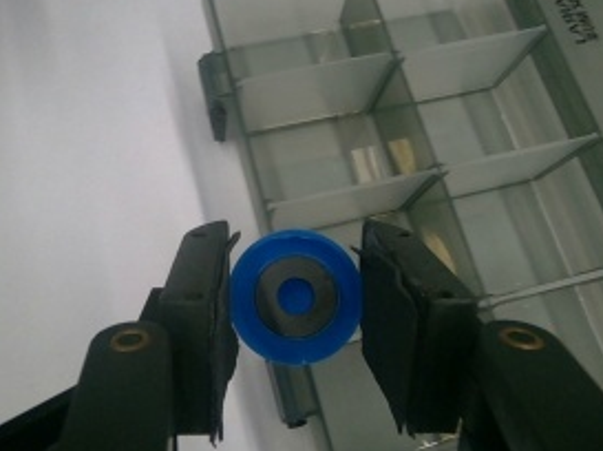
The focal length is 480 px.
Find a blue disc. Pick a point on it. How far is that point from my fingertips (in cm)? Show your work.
Where the fingertips would meet: at (291, 257), depth ≈ 11.2 cm
Blue disc: at (283, 246), depth ≈ 8.9 cm
Forward = object depth − fingertip depth = 8.9 − 11.2 = -2.3 cm
Right of the fingertips ≈ -0.3 cm
Down from the fingertips ≈ -0.3 cm
Straight-line distance = √(forward² + right² + down²) = √((-2.3)² + (-0.3)² + (-0.3)²) = 2.3 cm
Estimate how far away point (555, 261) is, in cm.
20.5
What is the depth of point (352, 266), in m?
0.088
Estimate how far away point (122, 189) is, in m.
0.206
